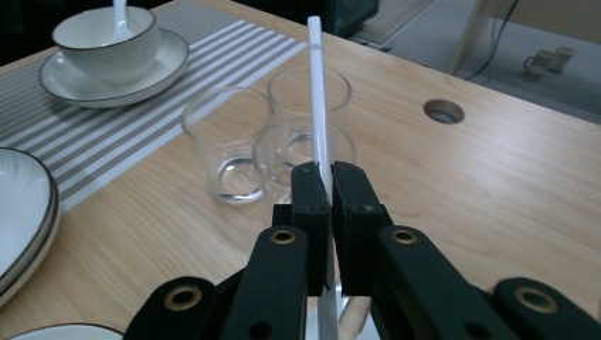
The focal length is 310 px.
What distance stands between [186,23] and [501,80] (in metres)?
1.67

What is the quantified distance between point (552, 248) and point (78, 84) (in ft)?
1.80

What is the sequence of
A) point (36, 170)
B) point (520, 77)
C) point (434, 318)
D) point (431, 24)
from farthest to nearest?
point (431, 24) > point (520, 77) > point (36, 170) > point (434, 318)

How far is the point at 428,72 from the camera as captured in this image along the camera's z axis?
440mm

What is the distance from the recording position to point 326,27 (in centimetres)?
157.3

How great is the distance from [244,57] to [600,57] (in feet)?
7.45

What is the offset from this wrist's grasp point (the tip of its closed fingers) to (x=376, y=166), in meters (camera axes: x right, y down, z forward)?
(0.072, -0.010, 0.210)

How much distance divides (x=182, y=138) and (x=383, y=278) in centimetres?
32.3

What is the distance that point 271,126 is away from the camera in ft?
0.77

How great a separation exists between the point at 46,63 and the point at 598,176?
0.65 m

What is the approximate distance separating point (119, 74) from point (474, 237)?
1.376 feet

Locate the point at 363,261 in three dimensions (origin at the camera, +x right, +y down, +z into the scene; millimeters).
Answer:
(15, 22, 74)

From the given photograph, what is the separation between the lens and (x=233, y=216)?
0.28 metres

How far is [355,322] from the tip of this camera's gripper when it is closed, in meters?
0.15

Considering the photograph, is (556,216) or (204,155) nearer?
(204,155)

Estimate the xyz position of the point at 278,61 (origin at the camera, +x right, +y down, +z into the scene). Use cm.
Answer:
(-3.1, -16.0, 45.6)

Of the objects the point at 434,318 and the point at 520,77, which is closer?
the point at 434,318

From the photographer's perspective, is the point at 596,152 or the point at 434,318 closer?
the point at 434,318

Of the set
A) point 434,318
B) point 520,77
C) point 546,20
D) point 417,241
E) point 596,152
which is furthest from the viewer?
point 520,77

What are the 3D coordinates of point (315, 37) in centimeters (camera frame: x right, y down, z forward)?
(0.8, -6.8, 15.8)

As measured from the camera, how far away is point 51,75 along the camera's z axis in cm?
38.3

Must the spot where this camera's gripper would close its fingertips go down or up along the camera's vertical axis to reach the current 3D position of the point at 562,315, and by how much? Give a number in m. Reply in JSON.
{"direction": "down", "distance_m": 0.017}

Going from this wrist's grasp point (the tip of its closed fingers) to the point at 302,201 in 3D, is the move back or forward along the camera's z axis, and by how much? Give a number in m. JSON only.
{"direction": "back", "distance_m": 0.034}

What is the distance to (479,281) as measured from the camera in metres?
0.24

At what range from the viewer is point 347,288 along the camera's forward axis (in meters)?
0.08

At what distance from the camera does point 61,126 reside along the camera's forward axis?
36.0 centimetres

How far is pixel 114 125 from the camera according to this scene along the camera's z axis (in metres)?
0.36
